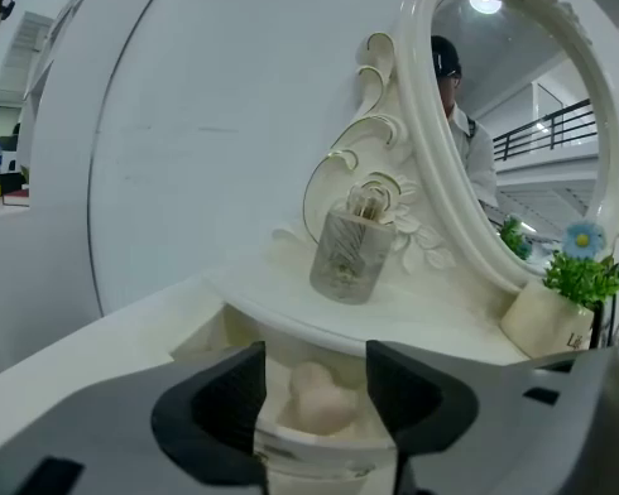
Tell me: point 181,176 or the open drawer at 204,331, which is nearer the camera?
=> the open drawer at 204,331
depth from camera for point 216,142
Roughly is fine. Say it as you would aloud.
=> three hundred five millimetres
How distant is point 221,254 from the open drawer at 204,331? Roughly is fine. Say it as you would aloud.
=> two hundred thirty-seven millimetres
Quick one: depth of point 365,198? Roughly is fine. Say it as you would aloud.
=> one hundred sixty-three millimetres
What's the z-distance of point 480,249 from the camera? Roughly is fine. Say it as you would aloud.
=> one hundred eighty-nine millimetres
